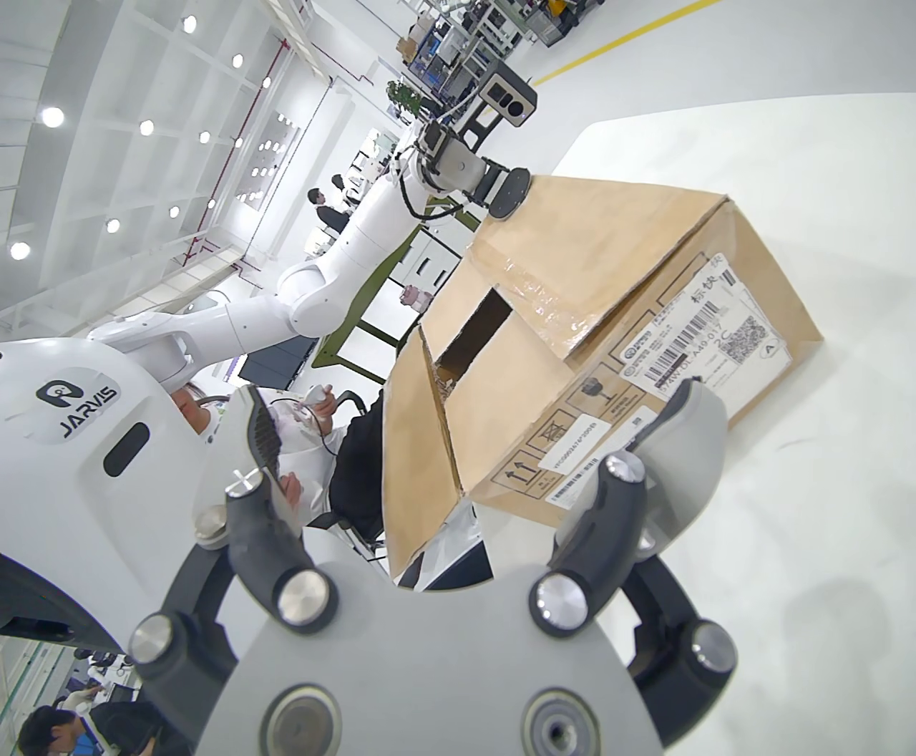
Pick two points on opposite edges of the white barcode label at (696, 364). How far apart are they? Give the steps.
Actual span ≈ 7.8 cm
Opposite edges: (663, 398), (757, 304)
Span in pixels = √((757 - 663)² + (398 - 304)²) = 133 px
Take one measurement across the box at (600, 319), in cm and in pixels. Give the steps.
Actual span ≈ 37.1 cm
Opposite edges: (384, 443), (753, 232)
Span in pixels = √((753 - 384)² + (443 - 232)²) = 425 px
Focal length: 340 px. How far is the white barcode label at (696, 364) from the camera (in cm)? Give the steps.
Distance = focal length × actual span / span in pixels = 340 × 7.8 / 133 = 19.9 cm
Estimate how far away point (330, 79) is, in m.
5.315
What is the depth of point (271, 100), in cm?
533.0
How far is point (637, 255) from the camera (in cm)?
19.2
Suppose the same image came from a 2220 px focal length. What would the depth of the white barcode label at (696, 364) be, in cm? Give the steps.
Distance = focal length × actual span / span in pixels = 2220 × 7.8 / 133 = 130.2 cm
